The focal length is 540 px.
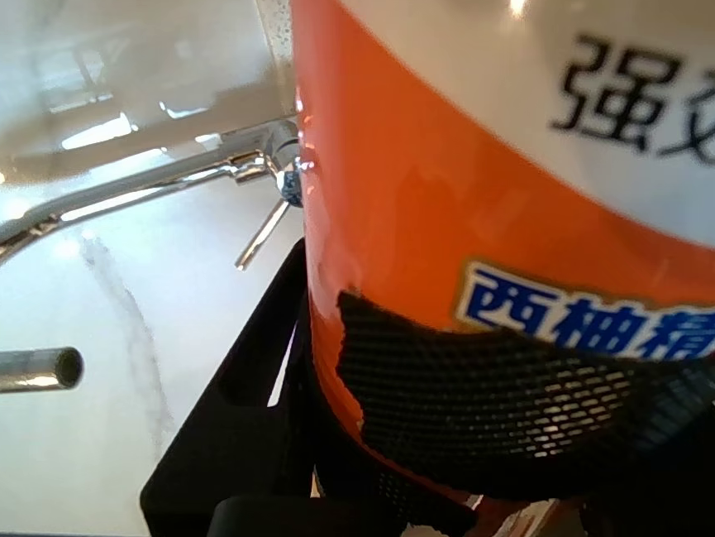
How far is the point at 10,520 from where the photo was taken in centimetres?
65.7

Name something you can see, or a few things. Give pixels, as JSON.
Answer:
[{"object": "bottle", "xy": [518, 176]}]

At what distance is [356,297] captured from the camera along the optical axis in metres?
0.068

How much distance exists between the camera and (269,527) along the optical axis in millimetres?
67

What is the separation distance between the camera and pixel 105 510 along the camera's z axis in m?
0.730

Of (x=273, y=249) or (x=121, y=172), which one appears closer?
(x=121, y=172)

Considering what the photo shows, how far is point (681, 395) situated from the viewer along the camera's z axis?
6.4cm

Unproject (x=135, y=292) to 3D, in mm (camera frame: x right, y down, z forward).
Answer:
(-233, 26, 580)

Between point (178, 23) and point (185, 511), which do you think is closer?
point (185, 511)

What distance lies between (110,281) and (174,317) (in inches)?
3.26

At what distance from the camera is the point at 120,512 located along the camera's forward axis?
0.745 m

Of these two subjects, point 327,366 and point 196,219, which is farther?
point 196,219

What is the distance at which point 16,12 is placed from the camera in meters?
0.418

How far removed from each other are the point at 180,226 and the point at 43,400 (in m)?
0.248

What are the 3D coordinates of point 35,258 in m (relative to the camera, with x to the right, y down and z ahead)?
(-0.295, -0.009, 0.508)

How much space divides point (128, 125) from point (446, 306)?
1.538ft

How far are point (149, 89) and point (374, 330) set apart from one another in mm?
470

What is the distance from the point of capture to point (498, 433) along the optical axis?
0.069m
